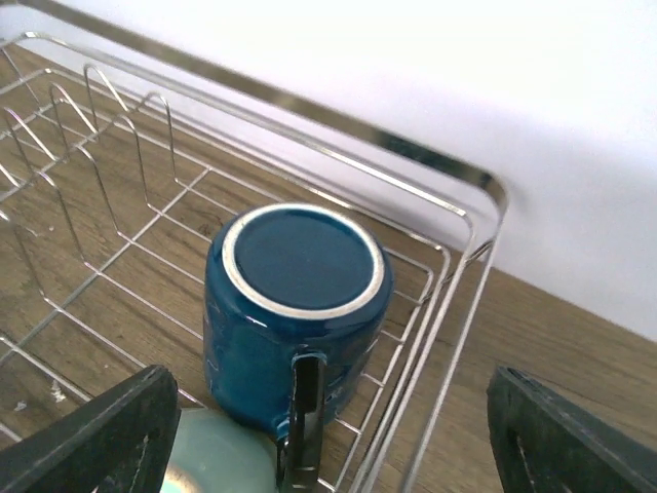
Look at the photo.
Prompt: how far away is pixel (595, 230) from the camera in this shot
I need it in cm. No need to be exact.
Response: 25 centimeters

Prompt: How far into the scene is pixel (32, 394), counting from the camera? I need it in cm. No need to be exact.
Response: 24 centimeters

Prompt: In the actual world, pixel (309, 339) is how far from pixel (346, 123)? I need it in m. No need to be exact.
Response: 0.15 meters

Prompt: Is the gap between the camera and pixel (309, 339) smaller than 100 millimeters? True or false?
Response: False

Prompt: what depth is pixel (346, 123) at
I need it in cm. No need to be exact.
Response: 25 centimeters

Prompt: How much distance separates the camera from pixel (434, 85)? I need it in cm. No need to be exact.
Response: 24 centimeters

